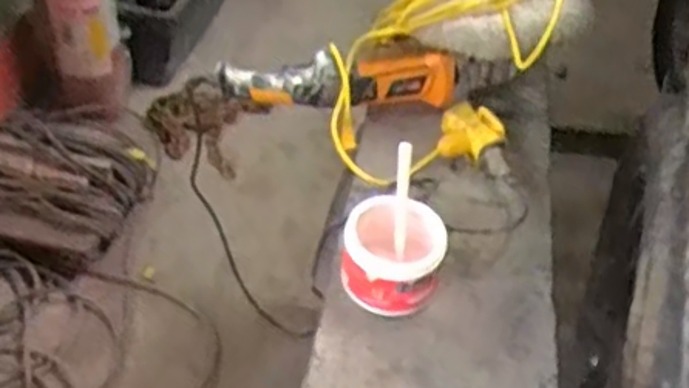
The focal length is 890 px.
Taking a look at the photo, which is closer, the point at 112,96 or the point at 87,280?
the point at 87,280

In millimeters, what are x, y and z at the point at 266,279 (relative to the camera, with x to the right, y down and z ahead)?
(-154, 169, 1774)

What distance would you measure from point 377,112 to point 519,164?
20.4cm

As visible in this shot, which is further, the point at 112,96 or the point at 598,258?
the point at 112,96

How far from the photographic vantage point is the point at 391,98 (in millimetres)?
1188

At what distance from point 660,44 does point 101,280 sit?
3.565ft

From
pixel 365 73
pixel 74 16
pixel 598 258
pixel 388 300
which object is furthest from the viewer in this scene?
pixel 74 16

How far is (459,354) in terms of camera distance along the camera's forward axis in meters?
0.899

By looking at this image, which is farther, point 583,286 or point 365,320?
point 583,286

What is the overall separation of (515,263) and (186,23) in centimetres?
171.7

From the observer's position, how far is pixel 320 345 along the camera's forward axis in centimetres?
91.5

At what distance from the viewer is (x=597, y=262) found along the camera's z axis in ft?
5.166

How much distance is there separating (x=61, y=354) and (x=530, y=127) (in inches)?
35.86

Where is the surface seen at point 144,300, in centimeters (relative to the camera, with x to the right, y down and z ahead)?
(-37.2, 19.9, 168.1)

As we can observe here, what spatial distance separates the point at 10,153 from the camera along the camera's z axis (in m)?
1.845

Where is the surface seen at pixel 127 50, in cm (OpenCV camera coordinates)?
(-49.9, -33.1, 208.0)

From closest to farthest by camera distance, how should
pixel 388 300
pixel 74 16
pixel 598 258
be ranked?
pixel 388 300, pixel 598 258, pixel 74 16

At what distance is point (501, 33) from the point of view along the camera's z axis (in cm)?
109.0

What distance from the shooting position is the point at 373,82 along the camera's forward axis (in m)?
1.172

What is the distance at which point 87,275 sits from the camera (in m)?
1.693

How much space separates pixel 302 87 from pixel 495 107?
25.8 cm

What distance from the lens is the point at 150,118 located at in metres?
2.088

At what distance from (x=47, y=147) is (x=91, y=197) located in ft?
0.413
